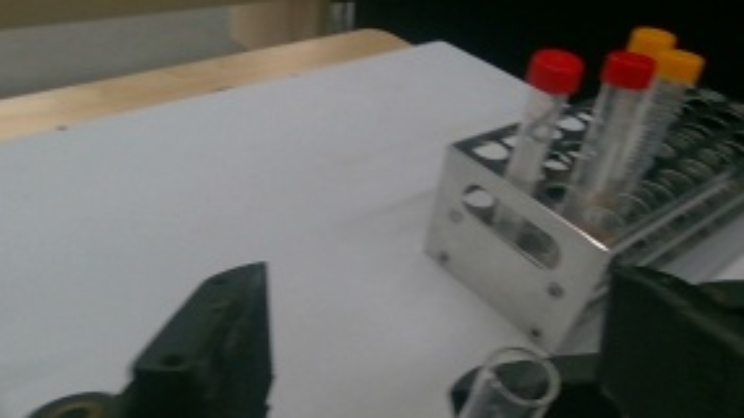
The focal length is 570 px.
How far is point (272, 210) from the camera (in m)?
0.358
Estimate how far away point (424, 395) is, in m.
0.270
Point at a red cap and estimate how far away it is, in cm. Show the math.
Pixel: (557, 66)
Opposite edges: (528, 71), (583, 71)
Span in pixels = 583 − 528 = 55 px
Real span ≈ 2.3 cm
Distance = focal length × real span ÷ span in pixels = 570 × 2.3 ÷ 55 = 23.8 cm
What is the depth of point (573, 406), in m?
0.153
